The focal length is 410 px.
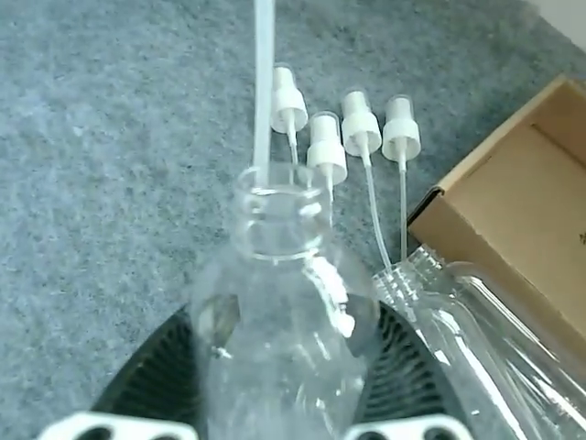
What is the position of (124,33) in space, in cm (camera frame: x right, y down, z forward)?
(-11.5, -12.0, 26.7)

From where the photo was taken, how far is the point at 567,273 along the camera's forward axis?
0.24m

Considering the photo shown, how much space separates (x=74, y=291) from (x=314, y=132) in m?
0.15

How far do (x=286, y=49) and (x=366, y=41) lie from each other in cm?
6.5

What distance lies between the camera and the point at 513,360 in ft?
0.67

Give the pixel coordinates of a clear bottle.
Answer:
[275,275]

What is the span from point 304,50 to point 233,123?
87 mm

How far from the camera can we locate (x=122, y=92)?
245 mm

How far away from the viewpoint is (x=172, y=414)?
8.4 centimetres

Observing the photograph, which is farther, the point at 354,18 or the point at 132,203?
the point at 354,18

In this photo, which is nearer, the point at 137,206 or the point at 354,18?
the point at 137,206

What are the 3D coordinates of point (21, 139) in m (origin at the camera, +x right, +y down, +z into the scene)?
(-0.147, -0.042, 0.216)

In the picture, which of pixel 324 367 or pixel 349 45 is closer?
pixel 324 367

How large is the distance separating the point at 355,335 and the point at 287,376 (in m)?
0.02

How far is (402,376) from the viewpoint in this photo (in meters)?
0.09

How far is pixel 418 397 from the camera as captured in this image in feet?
0.28

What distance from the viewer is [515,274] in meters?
0.19

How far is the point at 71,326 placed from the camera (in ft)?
0.59
